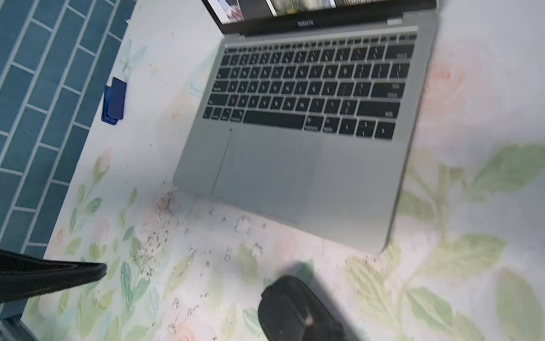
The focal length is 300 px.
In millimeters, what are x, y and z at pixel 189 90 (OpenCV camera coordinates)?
(-127, -118, 492)

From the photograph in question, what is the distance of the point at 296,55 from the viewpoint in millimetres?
352

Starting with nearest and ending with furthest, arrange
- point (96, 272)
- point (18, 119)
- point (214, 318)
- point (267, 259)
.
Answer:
1. point (96, 272)
2. point (267, 259)
3. point (214, 318)
4. point (18, 119)

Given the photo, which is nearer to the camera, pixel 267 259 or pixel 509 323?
pixel 509 323

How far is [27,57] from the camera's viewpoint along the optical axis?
0.676m

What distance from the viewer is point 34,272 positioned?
15.7 cm

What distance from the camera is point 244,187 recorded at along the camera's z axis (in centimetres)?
34.6

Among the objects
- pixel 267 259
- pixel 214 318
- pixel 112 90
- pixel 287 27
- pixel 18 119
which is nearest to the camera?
pixel 267 259

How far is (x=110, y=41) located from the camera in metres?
0.782

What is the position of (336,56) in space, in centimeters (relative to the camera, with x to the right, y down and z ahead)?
(7.1, -11.6, 31.3)

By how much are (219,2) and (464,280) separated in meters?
0.408

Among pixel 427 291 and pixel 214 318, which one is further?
pixel 214 318

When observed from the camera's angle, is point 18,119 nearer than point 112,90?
No

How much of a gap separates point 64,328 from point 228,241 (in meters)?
0.348

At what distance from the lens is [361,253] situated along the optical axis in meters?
0.252

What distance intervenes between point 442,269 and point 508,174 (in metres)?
0.082

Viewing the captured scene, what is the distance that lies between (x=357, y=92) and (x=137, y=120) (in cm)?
42.4

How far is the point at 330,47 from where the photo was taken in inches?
12.70

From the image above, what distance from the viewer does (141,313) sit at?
0.413 metres

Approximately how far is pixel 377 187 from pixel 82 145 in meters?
0.733

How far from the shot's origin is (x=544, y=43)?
7.80 inches

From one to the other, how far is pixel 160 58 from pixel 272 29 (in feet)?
0.916

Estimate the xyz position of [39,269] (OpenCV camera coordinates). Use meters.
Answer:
(-0.110, 0.044, 0.162)
